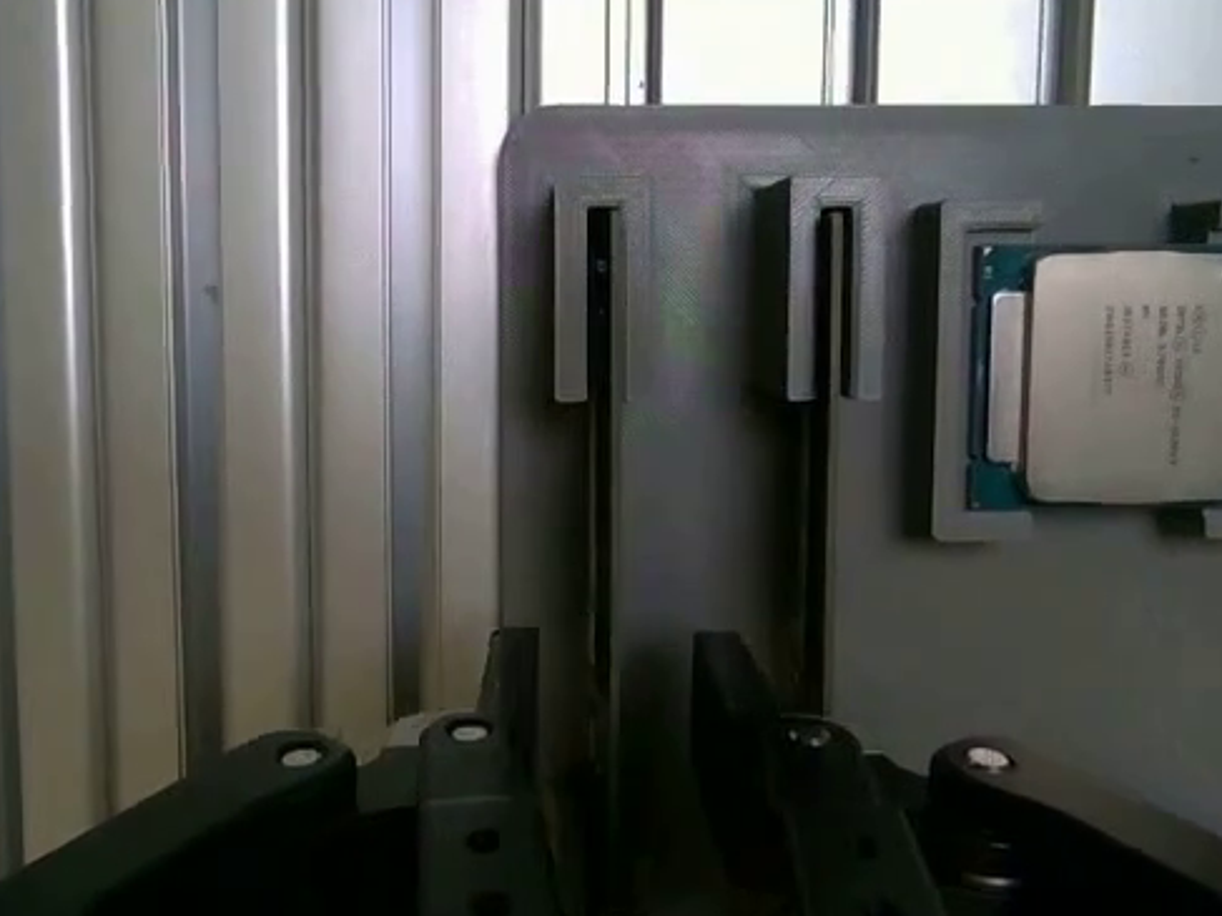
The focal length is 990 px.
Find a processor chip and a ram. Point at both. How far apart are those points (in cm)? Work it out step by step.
Processor chip: pixel (1137, 375), depth: about 16.3 cm
Ram: pixel (598, 518), depth: about 17.1 cm
Difference in the image plane: about 9.3 cm
Depth difference = 17.1 - 16.3 = 0.8 cm
Total distance = sqrt(difference in the image plane^2 + depth difference^2) = sqrt(9.3^2 + 0.8^2) = 9.3 cm
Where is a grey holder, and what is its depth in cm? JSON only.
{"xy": [688, 390], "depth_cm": 17.7}
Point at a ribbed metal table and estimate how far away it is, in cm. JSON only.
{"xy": [111, 390], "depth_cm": 18.6}
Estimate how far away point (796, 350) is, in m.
0.155
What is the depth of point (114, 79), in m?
0.182
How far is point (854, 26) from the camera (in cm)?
18.3
